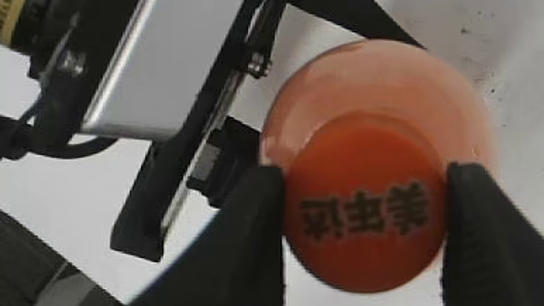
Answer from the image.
* **the cap at 367,219 camera range:** 116 mm
